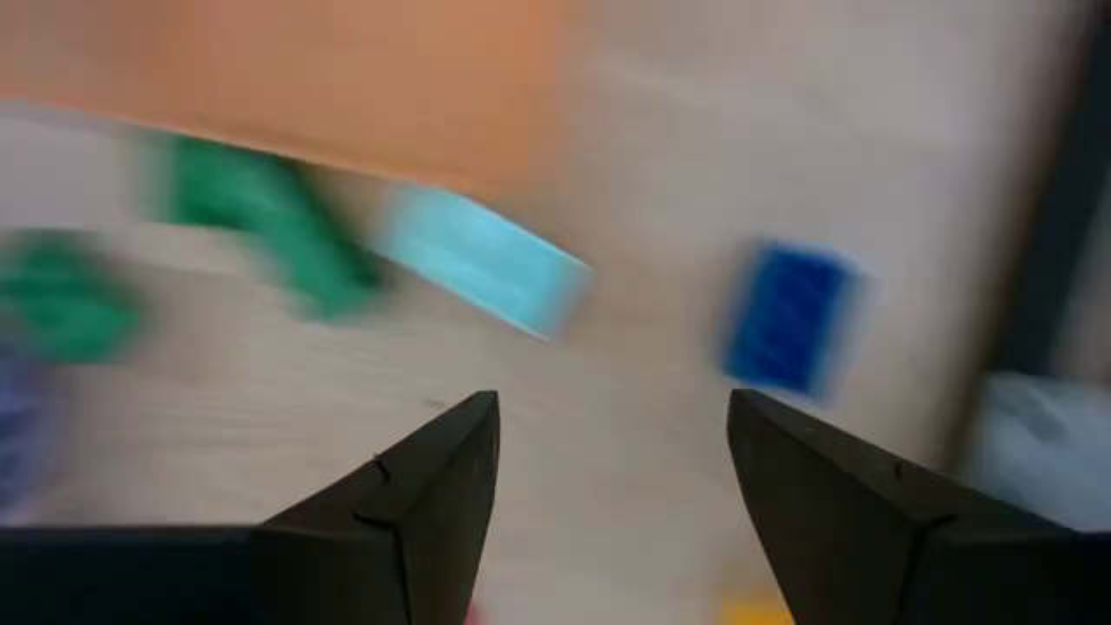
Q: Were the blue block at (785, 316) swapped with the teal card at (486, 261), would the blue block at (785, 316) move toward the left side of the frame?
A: yes
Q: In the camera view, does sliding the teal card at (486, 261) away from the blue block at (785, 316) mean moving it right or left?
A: left
